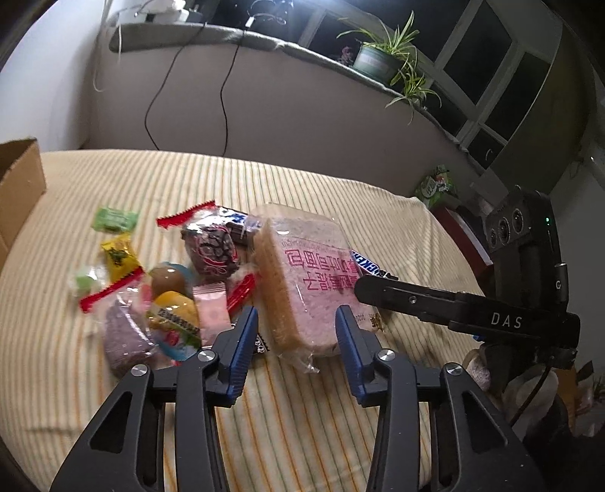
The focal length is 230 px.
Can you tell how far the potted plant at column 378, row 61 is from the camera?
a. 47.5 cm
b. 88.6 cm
a
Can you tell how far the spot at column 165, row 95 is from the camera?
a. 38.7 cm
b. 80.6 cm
a
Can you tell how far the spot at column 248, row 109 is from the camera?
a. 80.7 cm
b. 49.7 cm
b
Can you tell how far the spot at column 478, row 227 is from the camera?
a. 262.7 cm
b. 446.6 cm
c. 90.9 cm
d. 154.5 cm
c
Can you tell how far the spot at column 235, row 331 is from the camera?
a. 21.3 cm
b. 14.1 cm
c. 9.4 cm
c
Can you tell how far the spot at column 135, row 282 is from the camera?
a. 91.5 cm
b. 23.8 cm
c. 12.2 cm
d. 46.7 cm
c
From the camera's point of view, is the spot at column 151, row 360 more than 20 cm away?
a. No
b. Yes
a
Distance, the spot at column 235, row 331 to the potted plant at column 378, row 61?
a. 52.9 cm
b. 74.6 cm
b
